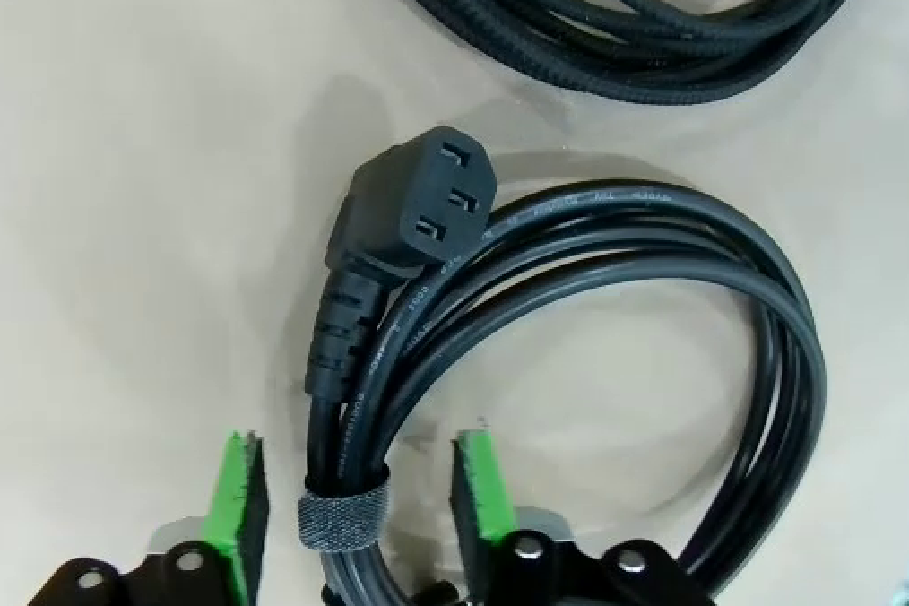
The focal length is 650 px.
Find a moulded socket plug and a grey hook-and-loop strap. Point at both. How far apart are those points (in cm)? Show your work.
Moulded socket plug: pixel (416, 203), depth: about 10.5 cm
Grey hook-and-loop strap: pixel (341, 515), depth: about 12.8 cm
Difference across the image: about 6.1 cm
Depth difference = 12.8 - 10.5 = 2.3 cm
Total distance = sqrt(difference across the image^2 + depth difference^2) = sqrt(6.1^2 + 2.3^2) = 6.5 cm
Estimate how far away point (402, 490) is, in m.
0.178
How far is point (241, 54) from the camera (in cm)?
13.0
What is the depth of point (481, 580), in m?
0.111
